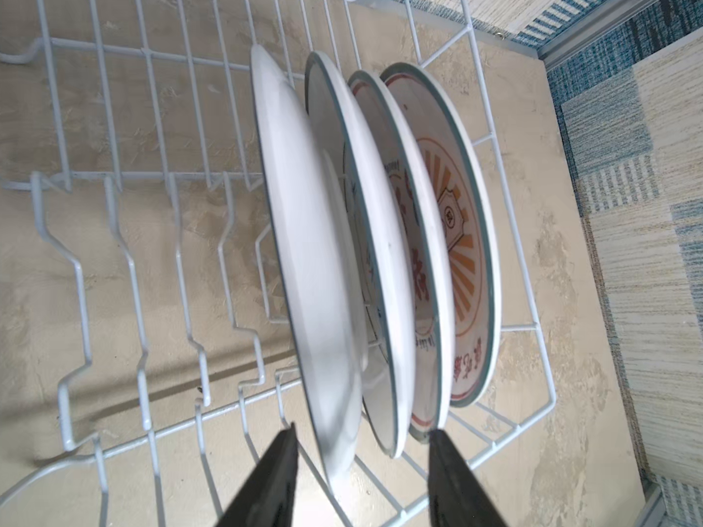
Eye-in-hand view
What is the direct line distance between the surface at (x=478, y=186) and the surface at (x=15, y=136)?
~26.6 centimetres
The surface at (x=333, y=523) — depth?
Maybe 26.6 centimetres.
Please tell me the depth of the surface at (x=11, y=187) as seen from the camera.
I'd estimate 20.0 centimetres.
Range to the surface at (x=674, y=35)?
Roughly 45.8 centimetres.
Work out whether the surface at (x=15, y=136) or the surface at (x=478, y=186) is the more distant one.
Probably the surface at (x=15, y=136).
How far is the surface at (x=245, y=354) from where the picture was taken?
25.1 centimetres or so.
